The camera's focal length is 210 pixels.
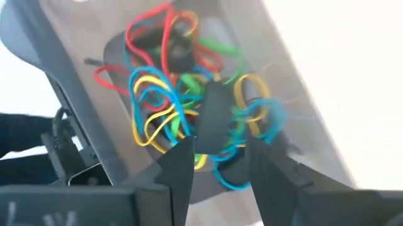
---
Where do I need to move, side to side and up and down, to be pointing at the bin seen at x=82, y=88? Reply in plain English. 126 mm left and 8 mm up, then it's aligned.
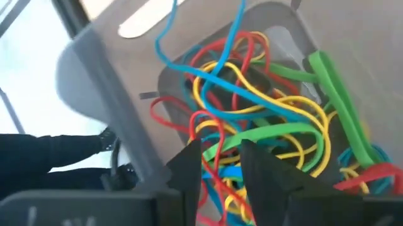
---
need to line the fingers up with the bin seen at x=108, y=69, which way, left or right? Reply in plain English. The answer is left.
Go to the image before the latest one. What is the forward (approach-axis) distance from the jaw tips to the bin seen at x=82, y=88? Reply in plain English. About 99 mm, forward only.
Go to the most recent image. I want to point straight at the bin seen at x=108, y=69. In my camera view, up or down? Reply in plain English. Nudge it up.
